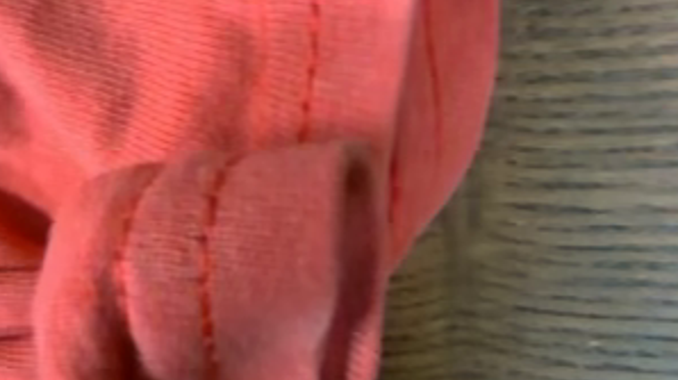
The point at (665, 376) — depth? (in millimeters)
around 95 millimeters
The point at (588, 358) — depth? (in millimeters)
around 96 millimeters
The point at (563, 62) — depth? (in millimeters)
around 88 millimeters
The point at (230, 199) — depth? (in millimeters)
around 71 millimeters
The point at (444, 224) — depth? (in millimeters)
around 94 millimeters
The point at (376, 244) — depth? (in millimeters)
around 77 millimeters
